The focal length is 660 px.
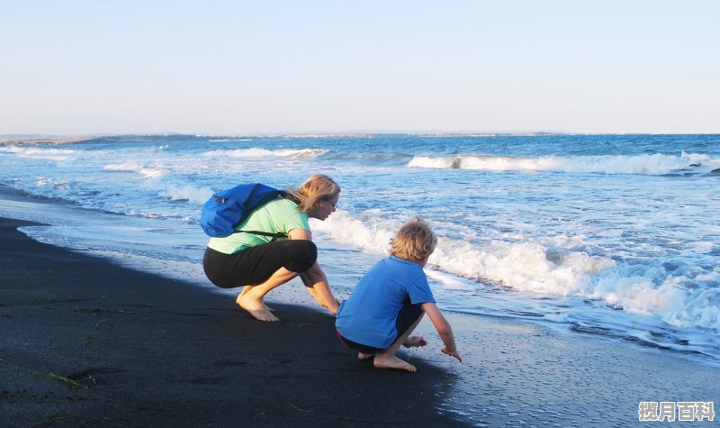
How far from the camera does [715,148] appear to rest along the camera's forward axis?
35125 millimetres

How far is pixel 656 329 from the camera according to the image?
498 cm

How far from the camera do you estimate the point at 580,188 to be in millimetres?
16719

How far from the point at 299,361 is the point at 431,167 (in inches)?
1193

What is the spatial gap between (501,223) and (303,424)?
772 cm

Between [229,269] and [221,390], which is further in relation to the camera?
[229,269]

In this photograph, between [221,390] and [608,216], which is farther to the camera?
[608,216]

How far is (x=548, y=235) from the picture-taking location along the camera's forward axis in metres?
8.82

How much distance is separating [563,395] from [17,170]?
31971mm

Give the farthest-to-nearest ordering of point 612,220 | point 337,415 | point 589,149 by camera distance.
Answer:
point 589,149 > point 612,220 > point 337,415

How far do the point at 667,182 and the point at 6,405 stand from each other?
1906 cm

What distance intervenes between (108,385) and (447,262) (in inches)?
195

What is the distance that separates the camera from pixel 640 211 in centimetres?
1134

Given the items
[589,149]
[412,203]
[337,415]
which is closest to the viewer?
[337,415]

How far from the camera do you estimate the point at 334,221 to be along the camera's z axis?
1072cm

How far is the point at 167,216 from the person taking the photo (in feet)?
41.1

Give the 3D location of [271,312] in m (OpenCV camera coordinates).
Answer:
(-0.67, 0.74, 5.01)

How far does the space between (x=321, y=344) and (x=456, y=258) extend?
12.1 ft

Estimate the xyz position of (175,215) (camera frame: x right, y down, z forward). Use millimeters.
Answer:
(-3502, 34, 12594)

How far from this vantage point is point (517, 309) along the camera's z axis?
18.3 feet

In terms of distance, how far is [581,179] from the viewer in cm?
2053

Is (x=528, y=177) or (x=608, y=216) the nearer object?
(x=608, y=216)

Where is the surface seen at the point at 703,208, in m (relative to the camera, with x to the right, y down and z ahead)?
(5.99, -0.09, 11.54)
